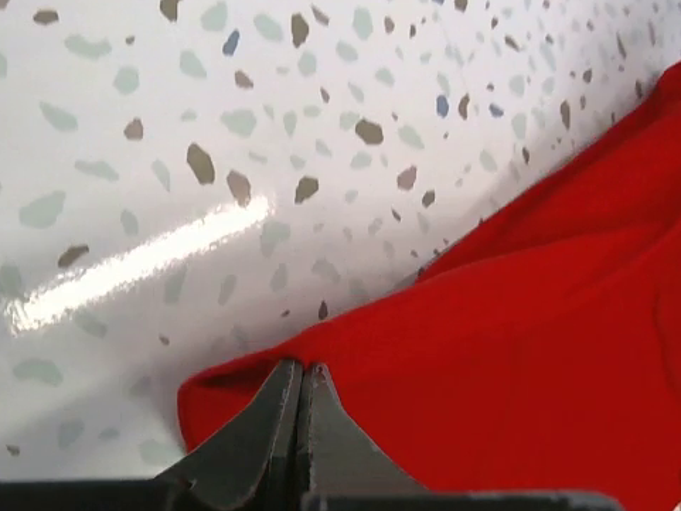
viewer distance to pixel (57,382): 221 mm.
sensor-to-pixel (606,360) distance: 451 mm.
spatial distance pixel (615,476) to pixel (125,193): 423 mm.
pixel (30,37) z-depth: 235 mm.
